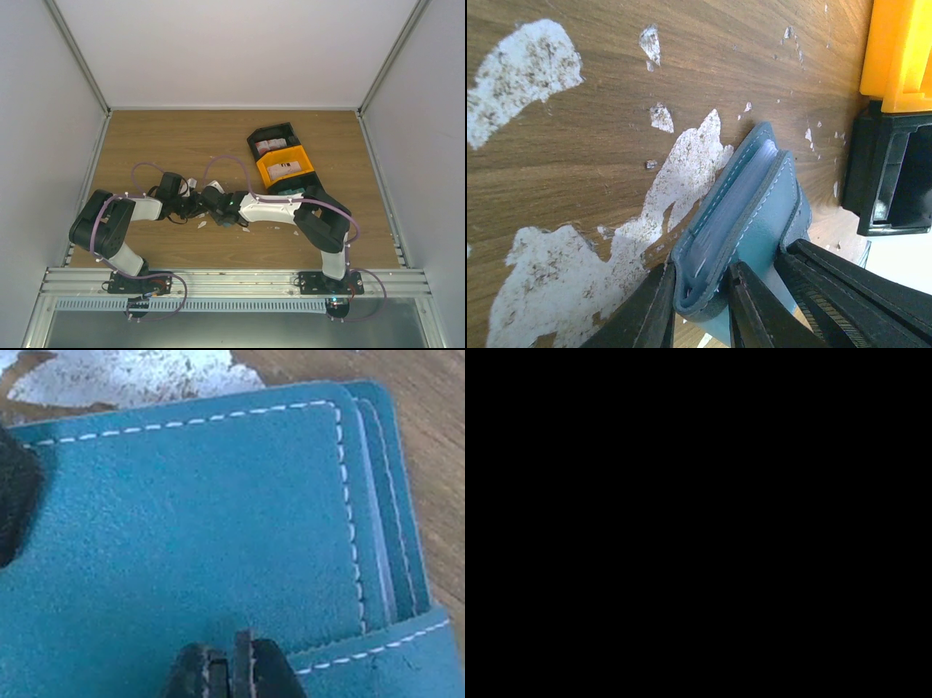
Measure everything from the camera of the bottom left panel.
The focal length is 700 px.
### How far is the spot at (161, 674) from the strap at (403, 665)? No need to be exact.
Approximately 35 mm.

### Which of the two, the spot at (255, 438) or the spot at (348, 373), is further from the camera?
The spot at (348, 373), it's more distant.

### How far is the strap at (403, 665) from me, looking through this camera? No need to be exact.
Estimated at 105 mm.

### Along the viewing direction, how far away is the spot at (378, 650)? No need to be exact.
104 mm or so.

